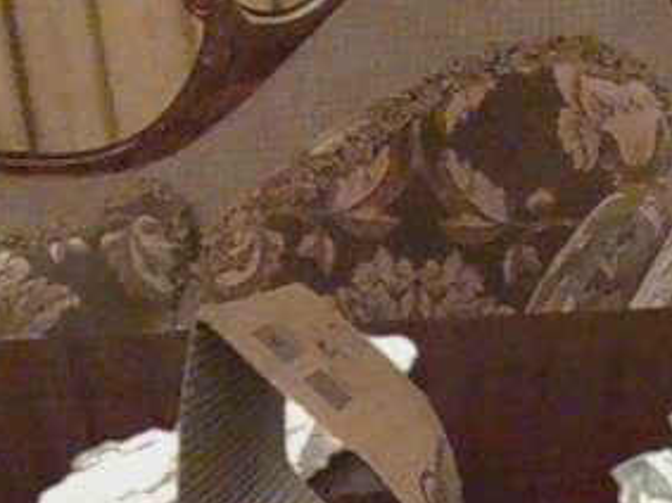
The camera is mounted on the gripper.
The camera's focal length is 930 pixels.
Prompt: Need to know the nearer one: pixel (594, 84) or pixel (34, 27). Answer in a sentence.
Response: It looks like pixel (594, 84) is nearer.

Prompt: Need to know the nearer one: pixel (48, 91) or pixel (566, 27). Answer in a sentence.
Response: It looks like pixel (566, 27) is nearer.

Prompt: Need to know the nearer one: pixel (594, 98) or pixel (601, 285). Answer in a sentence.
Response: It looks like pixel (601, 285) is nearer.

Prompt: Looking at this photo, what's the depth of pixel (478, 290) in m? Round it. Answer in a sentence.
Response: It's about 1.3 metres away.

Prompt: what's the real distance pixel (478, 290) to pixel (34, 27)
Give it in m. Round it. Tell me briefly.
Response: roughly 1.3 metres

Prompt: Estimate the distance that separates pixel (594, 84) and pixel (566, 27). Give it in m. Round it. Tell me briefly.
Response: 0.2 metres or so.

